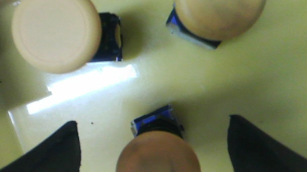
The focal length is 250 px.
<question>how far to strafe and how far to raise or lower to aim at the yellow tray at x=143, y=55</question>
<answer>0.009 meters to the left, then 0.016 meters up</answer>
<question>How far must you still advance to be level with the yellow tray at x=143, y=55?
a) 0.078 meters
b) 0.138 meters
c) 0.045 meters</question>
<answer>a)</answer>
